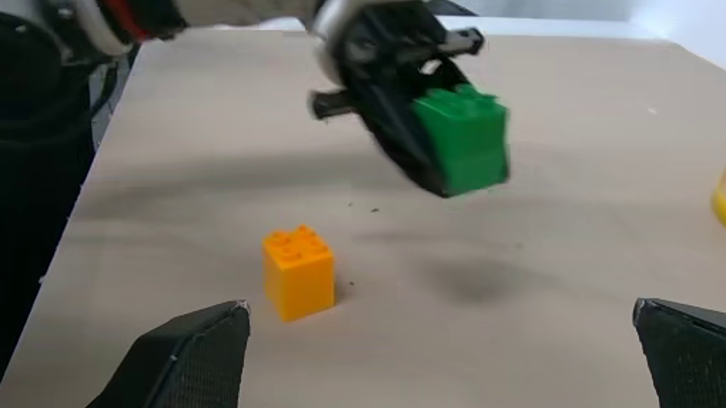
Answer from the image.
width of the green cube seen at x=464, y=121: 39 mm
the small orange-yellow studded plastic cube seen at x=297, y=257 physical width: 38 mm
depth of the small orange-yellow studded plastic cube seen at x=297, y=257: 298 mm
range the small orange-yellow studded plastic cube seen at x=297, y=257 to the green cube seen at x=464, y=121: 110 mm
